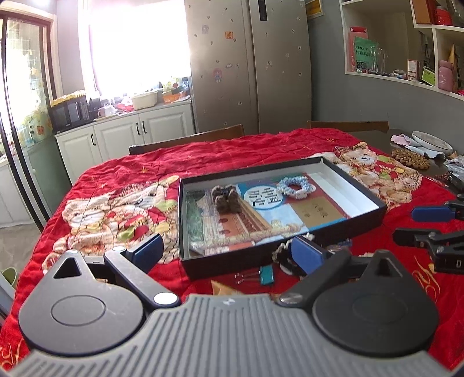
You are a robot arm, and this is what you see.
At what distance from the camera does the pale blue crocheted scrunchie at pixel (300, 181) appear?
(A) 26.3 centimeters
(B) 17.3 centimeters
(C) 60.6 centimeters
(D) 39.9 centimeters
D

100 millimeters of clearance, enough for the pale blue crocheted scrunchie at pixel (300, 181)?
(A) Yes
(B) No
A

